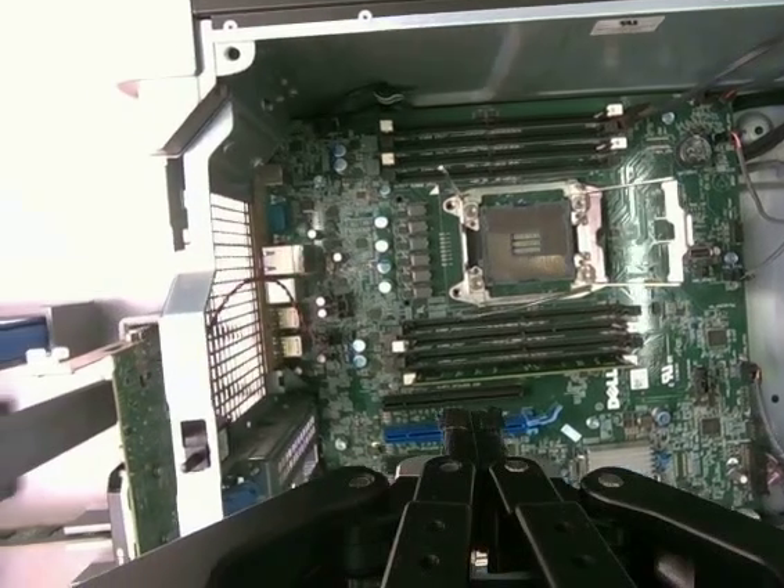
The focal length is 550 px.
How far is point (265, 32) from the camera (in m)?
0.20
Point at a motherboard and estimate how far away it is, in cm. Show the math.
Location: (528, 259)
Edge pixels: (270, 303), (743, 303)
Span in the image = 743 - 270 = 473 px
True span ~ 30.5 cm
Depth = focal length * true span / span in the image = 550 * 30.5 / 473 = 35.5 cm
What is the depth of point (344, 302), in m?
0.34
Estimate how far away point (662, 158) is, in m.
0.35
